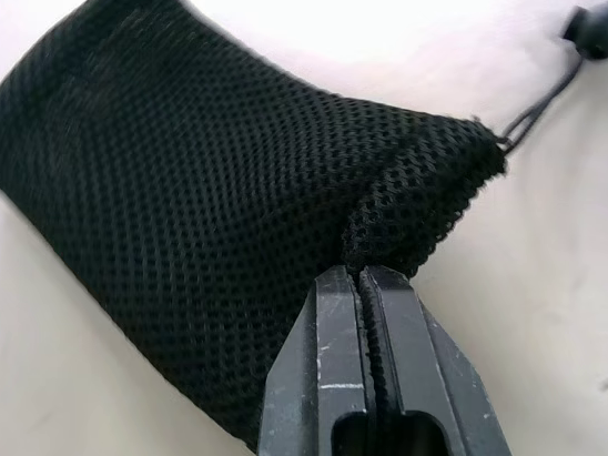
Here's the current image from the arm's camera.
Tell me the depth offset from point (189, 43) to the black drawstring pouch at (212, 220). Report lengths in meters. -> -0.029
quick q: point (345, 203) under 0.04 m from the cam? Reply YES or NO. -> NO
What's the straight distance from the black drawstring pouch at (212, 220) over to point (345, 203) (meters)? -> 0.042
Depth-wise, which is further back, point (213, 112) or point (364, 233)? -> point (213, 112)
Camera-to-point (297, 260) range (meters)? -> 0.101
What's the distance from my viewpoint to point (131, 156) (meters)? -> 0.137
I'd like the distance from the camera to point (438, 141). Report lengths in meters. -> 0.093
